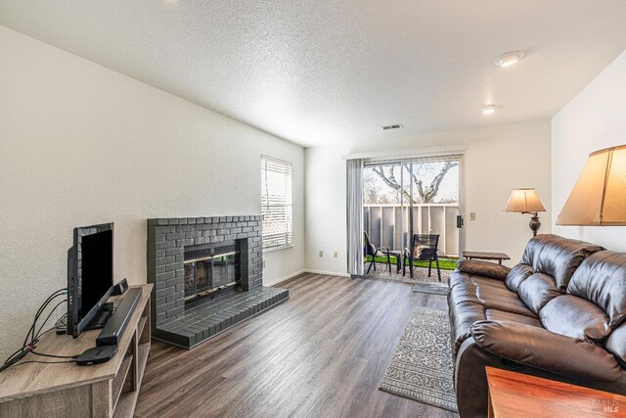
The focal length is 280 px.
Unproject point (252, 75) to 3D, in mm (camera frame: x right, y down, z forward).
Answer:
(-563, -1245, 2658)

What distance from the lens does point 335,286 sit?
4.76m

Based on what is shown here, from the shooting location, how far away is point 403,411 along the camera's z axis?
1.80 meters

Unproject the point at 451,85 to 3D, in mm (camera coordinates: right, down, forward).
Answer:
(1417, -1262, 2908)

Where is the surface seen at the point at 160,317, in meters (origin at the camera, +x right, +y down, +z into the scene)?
(-1.52, 1.09, 2.84)

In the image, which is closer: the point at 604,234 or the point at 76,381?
the point at 76,381

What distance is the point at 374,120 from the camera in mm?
4078

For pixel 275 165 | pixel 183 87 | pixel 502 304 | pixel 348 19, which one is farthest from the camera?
pixel 275 165

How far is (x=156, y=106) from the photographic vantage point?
2975mm

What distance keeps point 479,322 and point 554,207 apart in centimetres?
346

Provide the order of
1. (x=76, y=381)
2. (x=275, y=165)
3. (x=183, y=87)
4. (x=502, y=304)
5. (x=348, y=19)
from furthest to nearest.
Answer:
(x=275, y=165) > (x=183, y=87) > (x=502, y=304) > (x=348, y=19) > (x=76, y=381)

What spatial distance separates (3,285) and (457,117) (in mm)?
4911

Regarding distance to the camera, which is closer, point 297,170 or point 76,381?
point 76,381

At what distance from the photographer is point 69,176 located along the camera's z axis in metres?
2.30

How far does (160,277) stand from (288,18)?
2.59 m

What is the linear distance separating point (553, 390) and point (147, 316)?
9.03 feet

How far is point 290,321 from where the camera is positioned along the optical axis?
3244 millimetres

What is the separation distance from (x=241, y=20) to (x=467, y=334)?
2.38 meters

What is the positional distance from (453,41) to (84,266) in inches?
114

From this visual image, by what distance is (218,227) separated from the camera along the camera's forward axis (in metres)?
3.54

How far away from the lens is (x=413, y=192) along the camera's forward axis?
5.17 metres

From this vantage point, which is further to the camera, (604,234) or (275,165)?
(275,165)

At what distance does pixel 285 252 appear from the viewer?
5145mm
